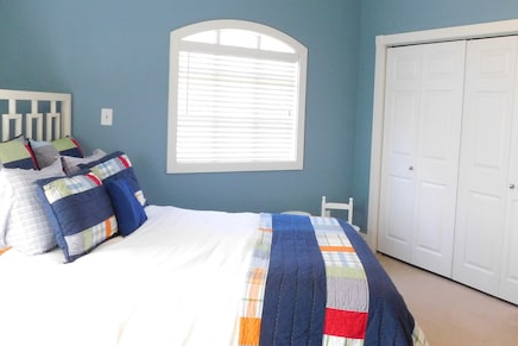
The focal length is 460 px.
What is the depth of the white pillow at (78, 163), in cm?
260.5
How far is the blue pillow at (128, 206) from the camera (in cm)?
237.3
